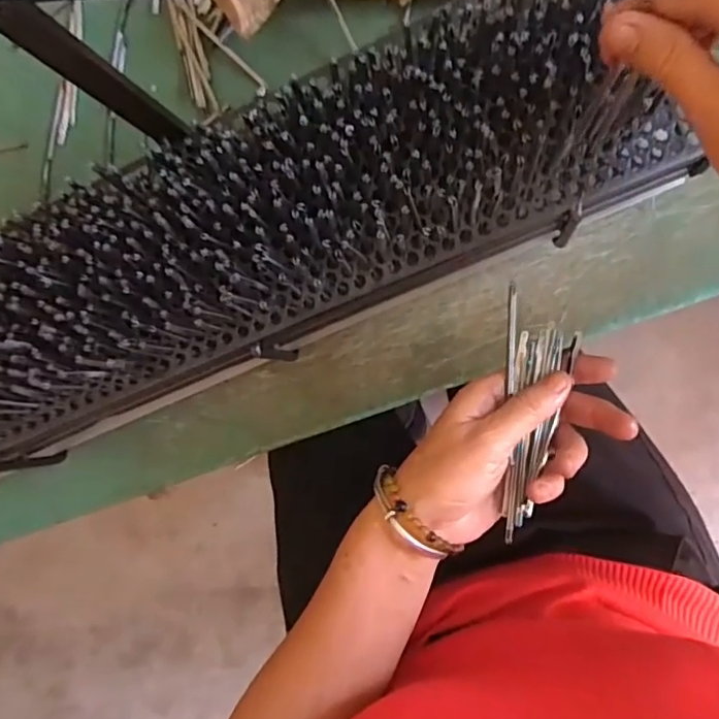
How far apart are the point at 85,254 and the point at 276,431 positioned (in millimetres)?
187

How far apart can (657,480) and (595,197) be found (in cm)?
24.6

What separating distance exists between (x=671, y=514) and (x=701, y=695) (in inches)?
8.68

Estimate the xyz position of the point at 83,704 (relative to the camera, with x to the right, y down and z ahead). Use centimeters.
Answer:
(-55.8, 71.0, 122.1)

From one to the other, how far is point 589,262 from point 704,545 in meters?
0.240

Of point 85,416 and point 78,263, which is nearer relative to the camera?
point 78,263

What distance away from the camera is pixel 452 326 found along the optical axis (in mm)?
446

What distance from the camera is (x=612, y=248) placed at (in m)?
0.417

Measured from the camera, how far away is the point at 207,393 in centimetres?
48.5

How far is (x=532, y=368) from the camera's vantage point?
0.326m

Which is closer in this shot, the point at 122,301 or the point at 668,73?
the point at 668,73

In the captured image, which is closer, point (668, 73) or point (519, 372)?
point (668, 73)

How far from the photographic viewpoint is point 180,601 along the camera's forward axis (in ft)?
3.851

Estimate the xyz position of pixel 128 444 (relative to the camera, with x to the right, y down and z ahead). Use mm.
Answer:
(-189, 73, 509)

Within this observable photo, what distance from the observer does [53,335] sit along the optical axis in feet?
1.247

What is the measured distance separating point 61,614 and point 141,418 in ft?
3.651

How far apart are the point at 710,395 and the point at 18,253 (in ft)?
3.295

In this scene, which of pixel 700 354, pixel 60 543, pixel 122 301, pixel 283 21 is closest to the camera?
pixel 122 301

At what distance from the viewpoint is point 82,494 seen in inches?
20.55

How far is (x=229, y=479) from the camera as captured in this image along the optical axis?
3.785ft

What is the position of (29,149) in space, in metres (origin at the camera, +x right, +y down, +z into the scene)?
(-0.273, -0.174, 0.539)

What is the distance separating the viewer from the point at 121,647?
1185 mm

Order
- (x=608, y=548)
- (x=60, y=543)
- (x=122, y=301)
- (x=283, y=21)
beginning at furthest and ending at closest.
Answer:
(x=60, y=543), (x=283, y=21), (x=608, y=548), (x=122, y=301)
